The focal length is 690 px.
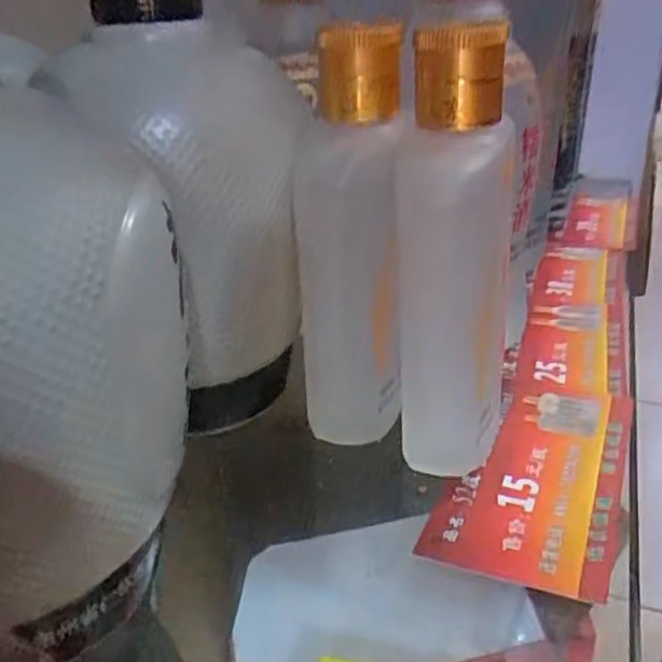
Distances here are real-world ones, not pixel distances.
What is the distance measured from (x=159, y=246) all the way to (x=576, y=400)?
17.2 centimetres

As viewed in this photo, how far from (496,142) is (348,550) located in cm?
16.4

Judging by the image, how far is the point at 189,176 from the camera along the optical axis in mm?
194

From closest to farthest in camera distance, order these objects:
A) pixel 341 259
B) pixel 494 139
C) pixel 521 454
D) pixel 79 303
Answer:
1. pixel 79 303
2. pixel 494 139
3. pixel 341 259
4. pixel 521 454

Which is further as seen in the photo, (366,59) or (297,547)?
(297,547)

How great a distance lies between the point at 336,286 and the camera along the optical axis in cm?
20.4

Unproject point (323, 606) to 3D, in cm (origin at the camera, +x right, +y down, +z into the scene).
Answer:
(-0.3, 10.1, 25.3)

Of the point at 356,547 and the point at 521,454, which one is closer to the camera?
the point at 521,454

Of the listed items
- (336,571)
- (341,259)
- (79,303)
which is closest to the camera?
(79,303)

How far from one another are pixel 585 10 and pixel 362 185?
0.235 metres

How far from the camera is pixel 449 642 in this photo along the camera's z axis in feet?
0.811

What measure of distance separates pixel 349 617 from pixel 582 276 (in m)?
0.206

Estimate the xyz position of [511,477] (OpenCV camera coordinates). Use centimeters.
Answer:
(5.7, 4.6, 21.6)

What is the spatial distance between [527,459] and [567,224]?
23.2 cm

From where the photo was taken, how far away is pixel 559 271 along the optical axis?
36.0 cm

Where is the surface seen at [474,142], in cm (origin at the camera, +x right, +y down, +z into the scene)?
(3.7, -4.8, 17.7)

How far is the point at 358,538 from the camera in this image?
268mm

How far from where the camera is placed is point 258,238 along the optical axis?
19.9 cm

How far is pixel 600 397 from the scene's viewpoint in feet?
0.832

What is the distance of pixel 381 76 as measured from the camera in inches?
7.38

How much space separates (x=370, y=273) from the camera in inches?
7.90
